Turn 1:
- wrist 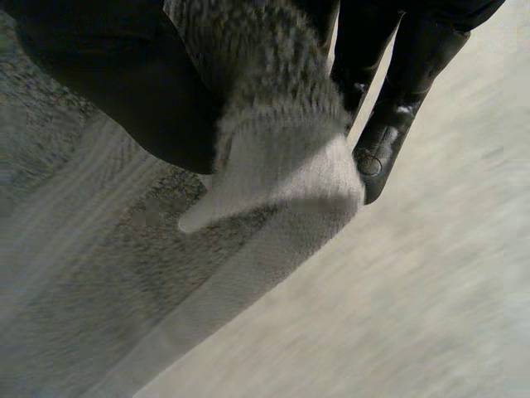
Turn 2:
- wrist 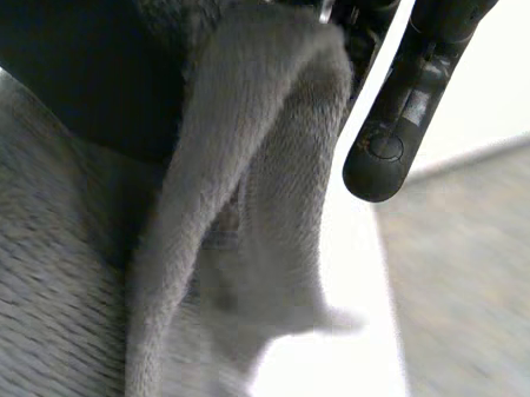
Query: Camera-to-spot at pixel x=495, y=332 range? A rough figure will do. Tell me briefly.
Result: It's about 66 cm away.
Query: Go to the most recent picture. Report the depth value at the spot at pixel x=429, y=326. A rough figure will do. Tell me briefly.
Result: 71 cm or so.
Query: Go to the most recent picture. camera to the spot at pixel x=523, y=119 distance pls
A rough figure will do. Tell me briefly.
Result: The camera is 78 cm from the spot at pixel x=523, y=119.
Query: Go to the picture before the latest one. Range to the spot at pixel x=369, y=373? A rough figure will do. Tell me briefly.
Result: Its depth is about 56 cm.
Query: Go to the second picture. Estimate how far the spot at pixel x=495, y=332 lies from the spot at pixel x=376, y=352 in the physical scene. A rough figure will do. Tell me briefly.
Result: Looks like 19 cm.
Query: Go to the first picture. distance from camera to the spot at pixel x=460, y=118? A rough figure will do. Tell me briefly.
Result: I'd say 57 cm.
